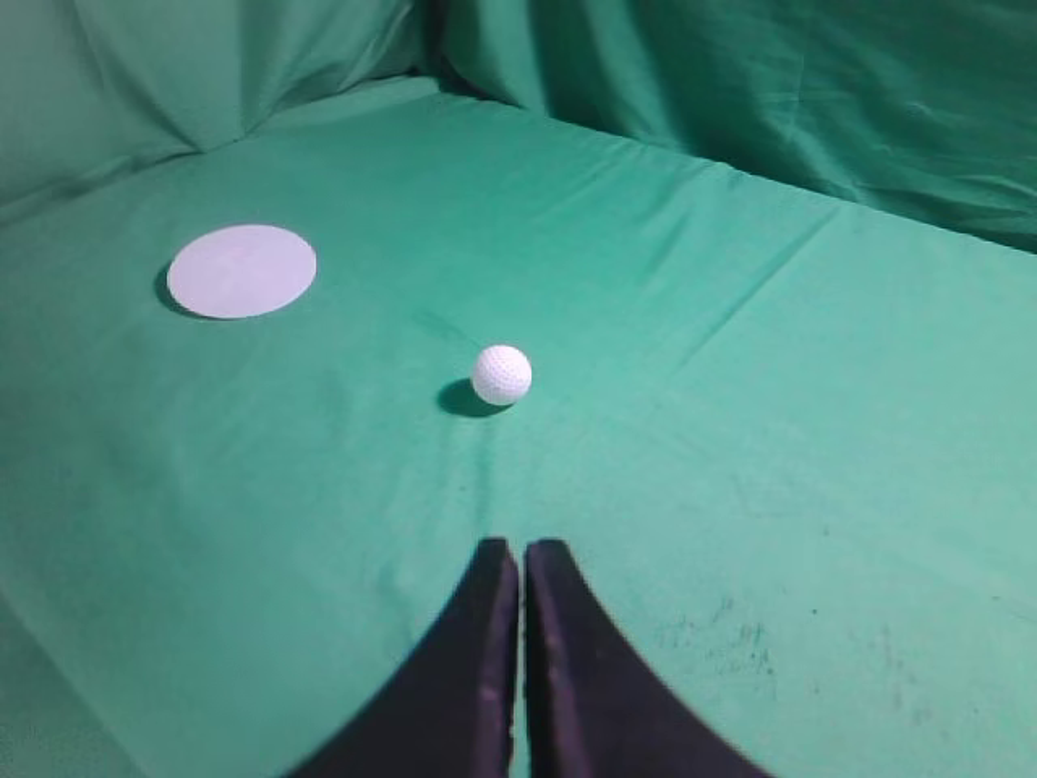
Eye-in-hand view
the ball how wide
Measure in centimetres. Write numbers in words.
four centimetres
